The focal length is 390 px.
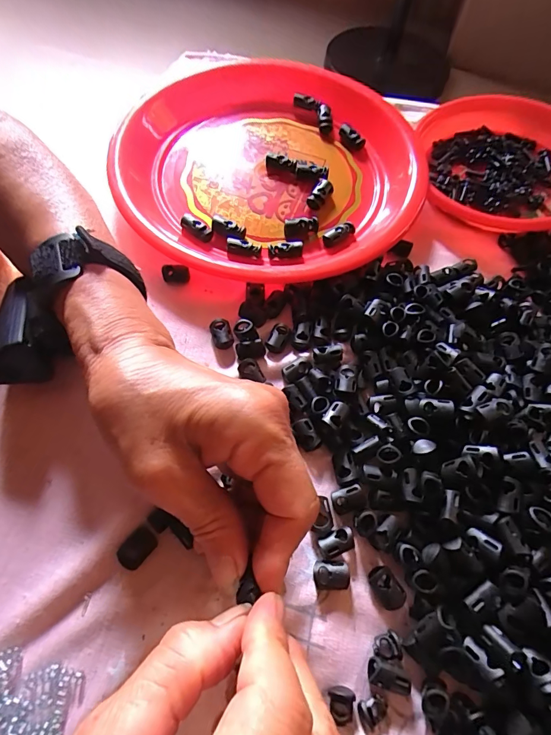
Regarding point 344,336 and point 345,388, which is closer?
point 345,388

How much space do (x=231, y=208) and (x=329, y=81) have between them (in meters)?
0.174

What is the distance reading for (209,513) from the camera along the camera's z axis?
0.165 m

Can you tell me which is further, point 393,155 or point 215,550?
point 393,155

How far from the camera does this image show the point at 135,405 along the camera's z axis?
0.163 m

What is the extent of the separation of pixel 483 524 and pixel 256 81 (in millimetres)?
423

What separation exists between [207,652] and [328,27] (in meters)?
1.687

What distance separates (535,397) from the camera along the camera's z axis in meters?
0.249

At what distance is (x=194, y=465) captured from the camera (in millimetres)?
165

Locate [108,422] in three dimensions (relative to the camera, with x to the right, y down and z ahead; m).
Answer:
(-0.071, 0.023, 0.167)

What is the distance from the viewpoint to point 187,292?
0.297 meters

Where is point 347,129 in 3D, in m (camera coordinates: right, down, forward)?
(0.068, -0.224, 0.367)

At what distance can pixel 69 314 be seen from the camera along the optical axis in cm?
19.7

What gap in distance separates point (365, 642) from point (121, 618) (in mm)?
130

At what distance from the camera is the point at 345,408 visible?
24.2cm

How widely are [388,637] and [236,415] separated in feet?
0.501

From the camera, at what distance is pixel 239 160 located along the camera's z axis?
0.352 m

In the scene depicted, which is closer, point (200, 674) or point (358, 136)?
point (200, 674)

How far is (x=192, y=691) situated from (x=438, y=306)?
0.264 metres

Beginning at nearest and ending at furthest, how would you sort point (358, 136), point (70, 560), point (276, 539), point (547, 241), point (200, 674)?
point (200, 674)
point (276, 539)
point (70, 560)
point (547, 241)
point (358, 136)

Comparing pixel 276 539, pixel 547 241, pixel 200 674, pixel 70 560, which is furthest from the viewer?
pixel 547 241

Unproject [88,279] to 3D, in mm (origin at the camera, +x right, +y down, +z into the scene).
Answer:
(-98, -46, 204)

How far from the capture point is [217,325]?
27.6cm
